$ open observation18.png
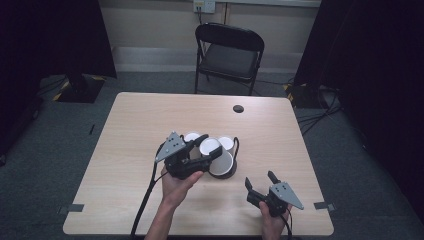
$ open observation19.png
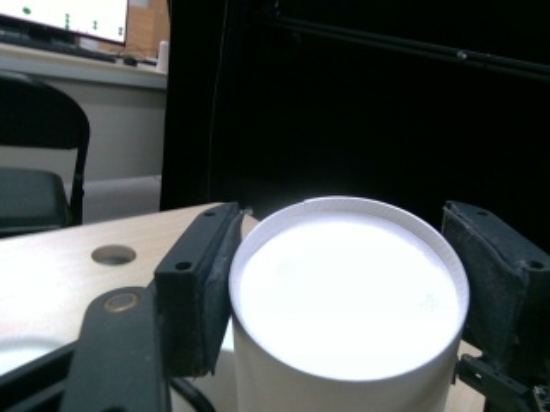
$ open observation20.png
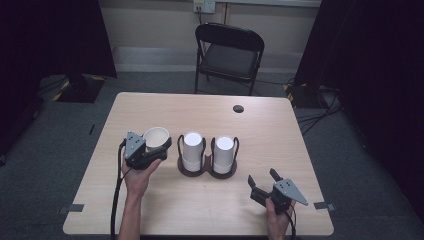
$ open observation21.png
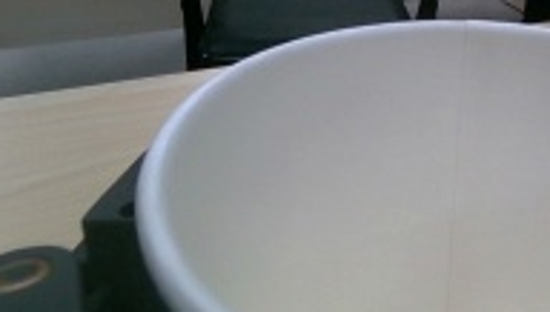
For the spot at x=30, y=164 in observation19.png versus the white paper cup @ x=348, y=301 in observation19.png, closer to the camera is the white paper cup @ x=348, y=301 in observation19.png.
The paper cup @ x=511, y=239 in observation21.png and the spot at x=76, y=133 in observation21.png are 34.0 cm apart.
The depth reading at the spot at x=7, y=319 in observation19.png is 35.2 cm.
